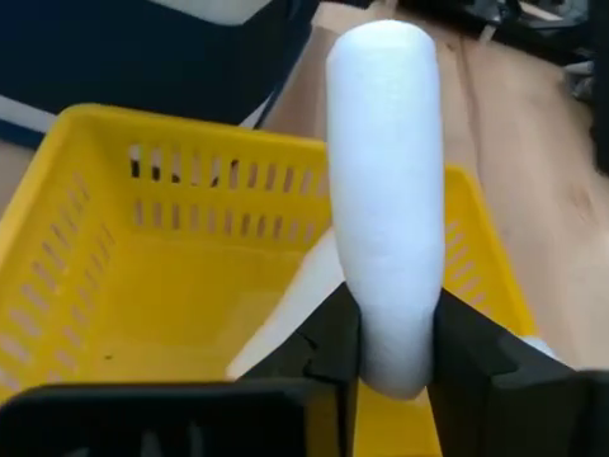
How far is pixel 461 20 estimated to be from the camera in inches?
16.70

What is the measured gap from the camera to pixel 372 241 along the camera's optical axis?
0.086 meters

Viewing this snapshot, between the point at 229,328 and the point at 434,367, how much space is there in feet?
0.325

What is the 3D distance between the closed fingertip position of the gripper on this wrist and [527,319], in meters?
0.055

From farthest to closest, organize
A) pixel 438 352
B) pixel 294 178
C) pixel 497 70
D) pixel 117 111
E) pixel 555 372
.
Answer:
1. pixel 497 70
2. pixel 294 178
3. pixel 117 111
4. pixel 438 352
5. pixel 555 372

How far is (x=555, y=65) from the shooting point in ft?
1.416

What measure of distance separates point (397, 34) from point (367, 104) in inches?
0.64

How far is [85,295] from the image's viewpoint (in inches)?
5.79

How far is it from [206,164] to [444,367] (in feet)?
0.377

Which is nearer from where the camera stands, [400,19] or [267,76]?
[267,76]

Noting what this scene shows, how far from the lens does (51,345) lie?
5.04 inches

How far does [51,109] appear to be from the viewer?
0.175 m

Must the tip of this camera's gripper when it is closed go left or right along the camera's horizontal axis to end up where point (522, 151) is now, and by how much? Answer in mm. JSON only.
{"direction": "right", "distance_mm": 148}

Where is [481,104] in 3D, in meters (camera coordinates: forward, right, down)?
(0.336, 0.151, -0.105)

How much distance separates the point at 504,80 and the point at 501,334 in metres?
0.380

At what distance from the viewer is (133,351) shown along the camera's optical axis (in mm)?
153

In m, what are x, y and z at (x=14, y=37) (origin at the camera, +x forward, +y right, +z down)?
(0.145, -0.095, -0.063)

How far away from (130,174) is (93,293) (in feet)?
0.145

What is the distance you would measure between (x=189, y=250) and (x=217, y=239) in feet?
0.041

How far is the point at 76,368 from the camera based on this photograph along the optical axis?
142 millimetres

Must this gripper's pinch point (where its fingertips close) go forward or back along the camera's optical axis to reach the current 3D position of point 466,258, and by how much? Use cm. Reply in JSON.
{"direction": "forward", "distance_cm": 4.8}

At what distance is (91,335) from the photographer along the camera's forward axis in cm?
15.1

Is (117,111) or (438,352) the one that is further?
(117,111)

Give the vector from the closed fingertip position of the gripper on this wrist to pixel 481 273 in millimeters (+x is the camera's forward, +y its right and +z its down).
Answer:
(38, 44, -3)

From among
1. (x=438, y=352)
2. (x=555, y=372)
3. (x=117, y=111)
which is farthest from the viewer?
(x=117, y=111)

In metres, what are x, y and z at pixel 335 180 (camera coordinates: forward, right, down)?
(0.090, 0.007, -0.010)

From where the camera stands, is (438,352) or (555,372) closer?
(555,372)
